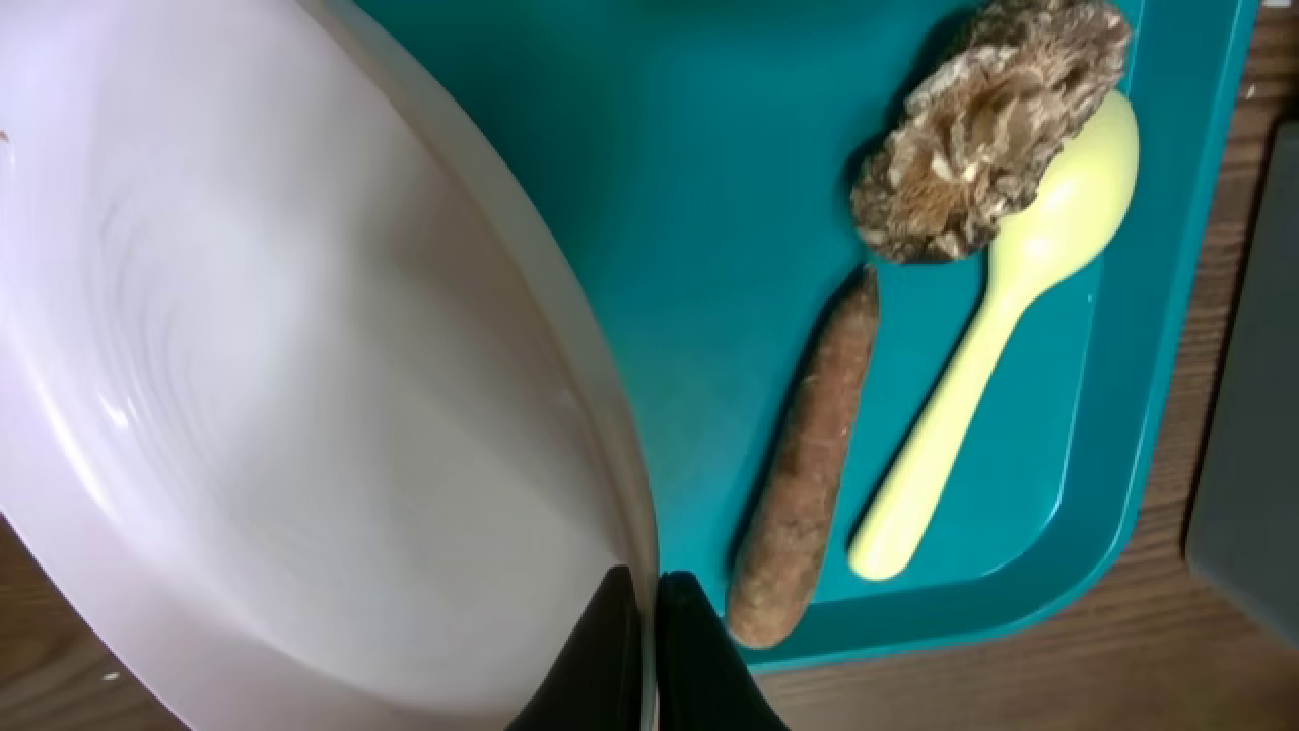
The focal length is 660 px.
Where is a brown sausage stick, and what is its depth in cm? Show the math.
Pixel: (782, 549)
Opposite edges: (778, 447), (844, 469)
Size in pixels = √((844 - 778)² + (469 - 447)²) = 70 px
Physical size ≈ 2.0 cm
Depth = focal length × physical size / size in pixels = 660 × 2.0 / 70 = 18.9 cm
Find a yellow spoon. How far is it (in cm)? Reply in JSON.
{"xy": [1052, 236], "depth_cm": 17.0}
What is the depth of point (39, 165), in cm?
11.0
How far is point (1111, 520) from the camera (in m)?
0.211
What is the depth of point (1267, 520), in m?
0.201
